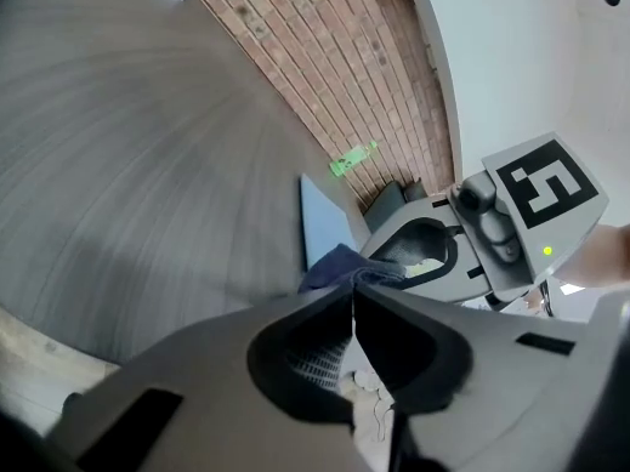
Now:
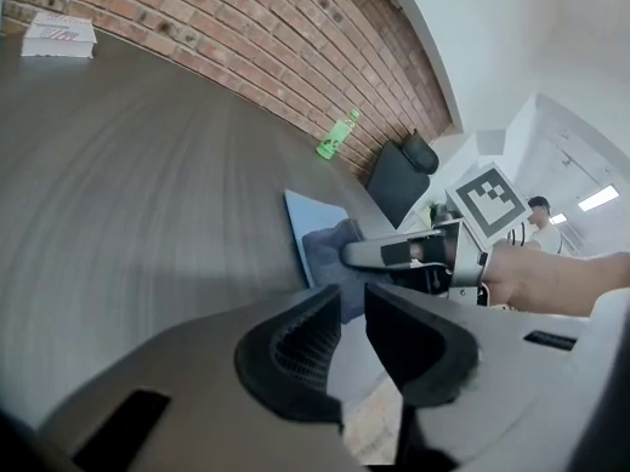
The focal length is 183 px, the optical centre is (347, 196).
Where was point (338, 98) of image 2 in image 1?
[361, 129]
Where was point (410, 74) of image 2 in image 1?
[428, 128]
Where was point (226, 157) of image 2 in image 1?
[263, 127]
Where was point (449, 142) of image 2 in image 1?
hidden
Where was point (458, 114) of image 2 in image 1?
[461, 175]
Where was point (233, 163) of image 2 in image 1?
[268, 134]
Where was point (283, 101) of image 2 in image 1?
[314, 114]
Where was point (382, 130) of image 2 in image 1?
[390, 170]
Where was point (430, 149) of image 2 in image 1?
hidden
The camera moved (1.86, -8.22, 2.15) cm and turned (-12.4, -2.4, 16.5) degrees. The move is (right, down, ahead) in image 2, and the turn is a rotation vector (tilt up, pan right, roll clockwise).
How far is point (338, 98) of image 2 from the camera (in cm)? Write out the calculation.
Match in image 1: (361, 129)
Lens distortion: too large to triangulate
Depth by eye ≈ 73.8 cm
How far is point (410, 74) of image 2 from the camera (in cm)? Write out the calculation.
Match in image 1: (428, 128)
Lens distortion: too large to triangulate
Depth by eye ≈ 80.1 cm
